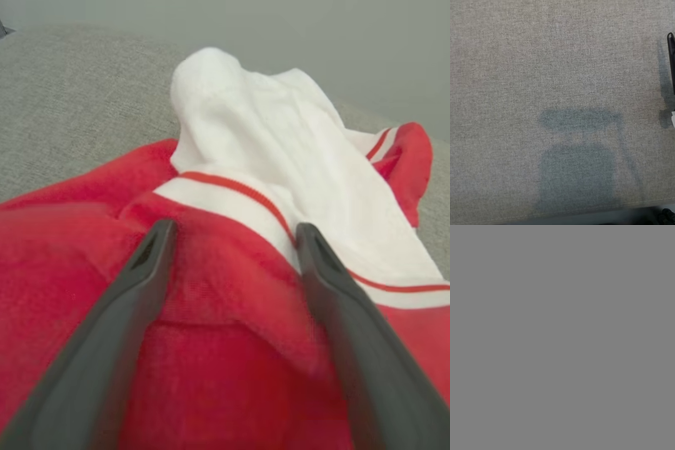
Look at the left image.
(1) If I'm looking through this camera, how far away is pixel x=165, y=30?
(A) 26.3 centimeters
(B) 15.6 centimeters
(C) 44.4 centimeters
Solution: (C)
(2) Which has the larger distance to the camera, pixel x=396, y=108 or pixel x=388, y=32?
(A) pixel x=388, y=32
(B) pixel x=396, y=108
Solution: (B)
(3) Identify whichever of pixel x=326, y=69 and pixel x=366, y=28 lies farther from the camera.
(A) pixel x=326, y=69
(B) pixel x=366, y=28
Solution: (A)
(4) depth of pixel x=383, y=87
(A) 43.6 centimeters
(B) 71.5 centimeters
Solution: (A)
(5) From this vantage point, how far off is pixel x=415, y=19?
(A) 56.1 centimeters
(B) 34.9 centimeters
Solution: (B)
